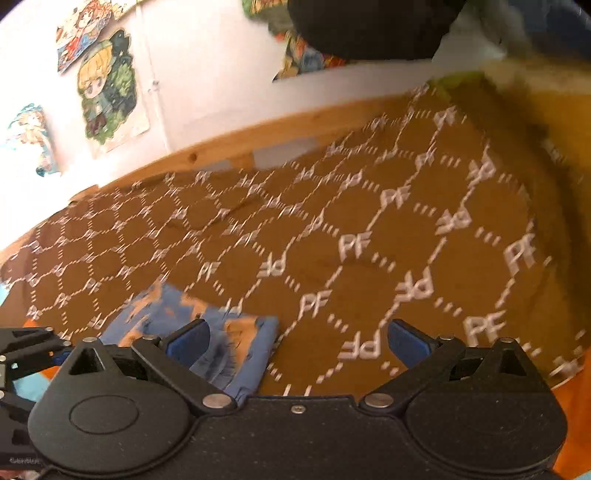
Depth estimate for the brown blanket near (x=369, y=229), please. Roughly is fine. 11 inches, roughly.
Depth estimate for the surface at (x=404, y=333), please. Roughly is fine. 4 inches, roughly.
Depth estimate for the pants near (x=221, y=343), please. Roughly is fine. 10 inches, roughly.
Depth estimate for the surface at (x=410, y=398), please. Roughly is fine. 2 inches, roughly.
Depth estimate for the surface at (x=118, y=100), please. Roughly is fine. 22 inches, roughly.
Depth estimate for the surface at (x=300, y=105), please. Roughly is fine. 21 inches, roughly.
